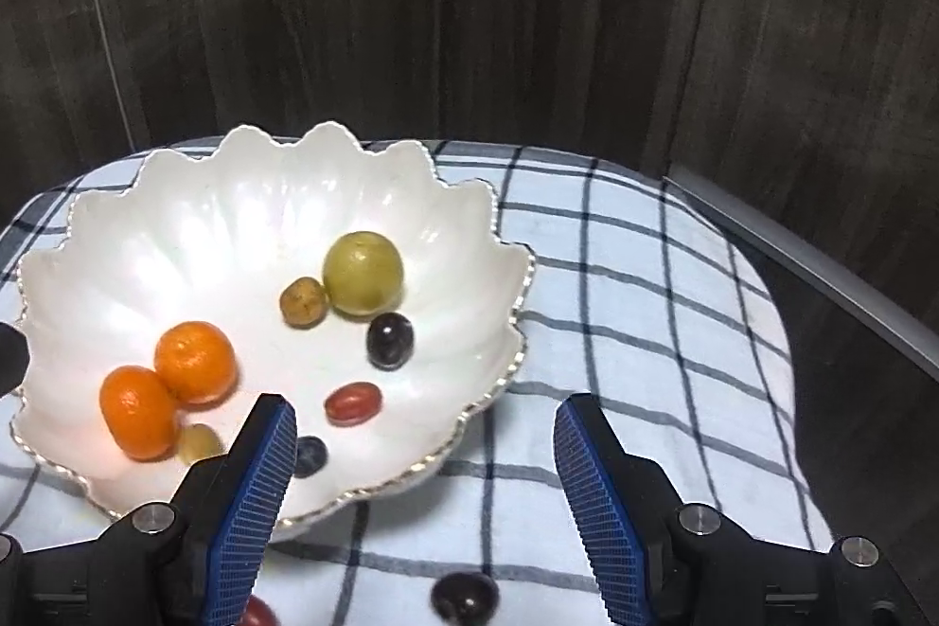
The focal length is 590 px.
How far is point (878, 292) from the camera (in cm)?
41.0
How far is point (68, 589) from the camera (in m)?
0.061
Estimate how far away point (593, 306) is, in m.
0.350
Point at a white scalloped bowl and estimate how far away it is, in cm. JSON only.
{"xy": [208, 239], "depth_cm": 37.2}
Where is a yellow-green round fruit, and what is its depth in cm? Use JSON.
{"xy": [361, 268], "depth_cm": 31.6}
